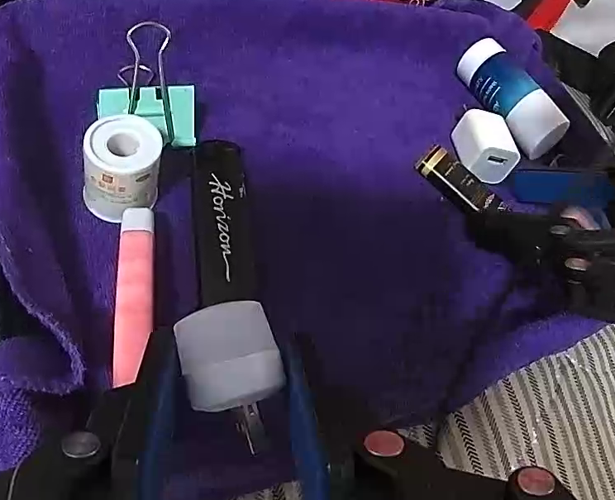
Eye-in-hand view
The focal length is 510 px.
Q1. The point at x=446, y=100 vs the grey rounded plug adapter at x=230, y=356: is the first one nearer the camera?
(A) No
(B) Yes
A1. A

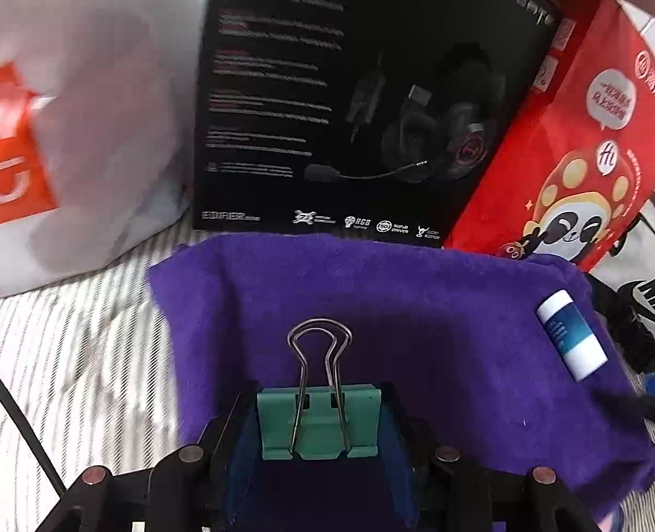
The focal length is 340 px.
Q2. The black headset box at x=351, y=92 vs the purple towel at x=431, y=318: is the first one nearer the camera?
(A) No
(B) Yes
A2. B

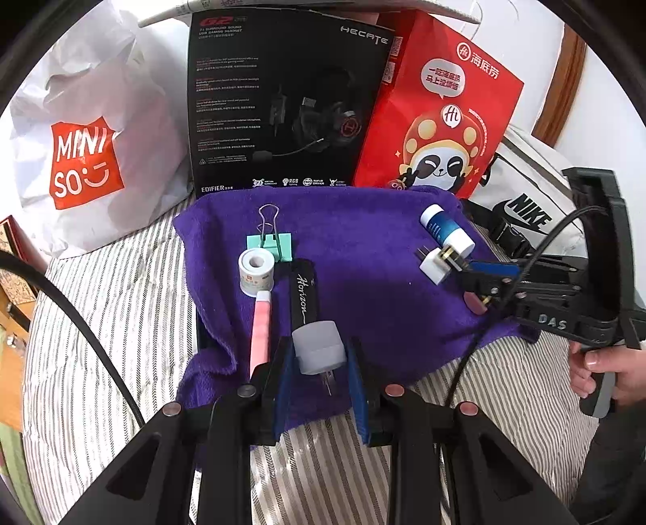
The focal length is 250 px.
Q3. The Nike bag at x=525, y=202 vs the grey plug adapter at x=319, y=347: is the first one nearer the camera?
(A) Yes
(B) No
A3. B

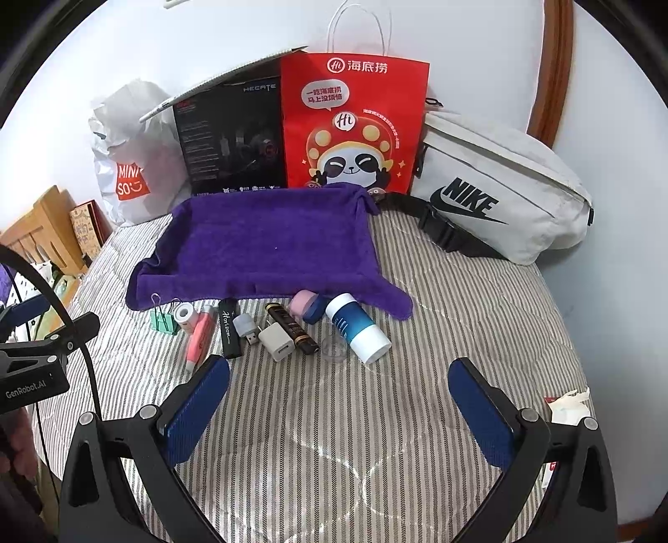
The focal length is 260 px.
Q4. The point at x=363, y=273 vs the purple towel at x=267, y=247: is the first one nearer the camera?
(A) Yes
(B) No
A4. A

